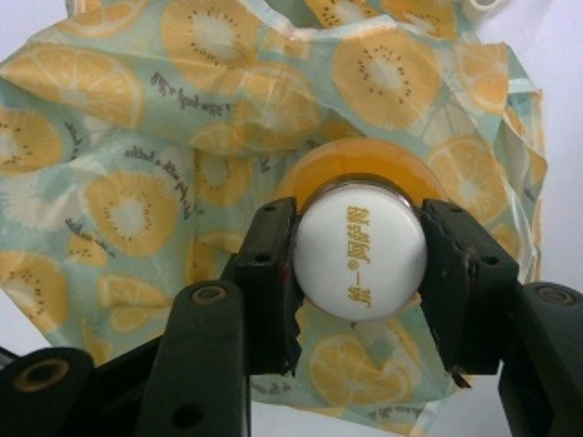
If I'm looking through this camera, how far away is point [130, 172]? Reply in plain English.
Point [130, 172] is at a depth of 20.0 cm.
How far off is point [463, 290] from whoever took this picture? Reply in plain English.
The photo places point [463, 290] at a depth of 7.3 cm.
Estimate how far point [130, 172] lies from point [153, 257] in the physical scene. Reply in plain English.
The real-world distance between point [153, 257] and point [130, 172] is approximately 4.8 cm.
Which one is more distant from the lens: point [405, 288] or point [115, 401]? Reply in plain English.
Checking point [405, 288] against point [115, 401], the farther from the camera turns out to be point [405, 288].
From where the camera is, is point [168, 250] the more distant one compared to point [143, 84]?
yes
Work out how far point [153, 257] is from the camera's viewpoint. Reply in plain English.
The camera is separated from point [153, 257] by 21.9 cm.
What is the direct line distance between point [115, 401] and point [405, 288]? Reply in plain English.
Point [115, 401] and point [405, 288] sit about 6.2 cm from each other.
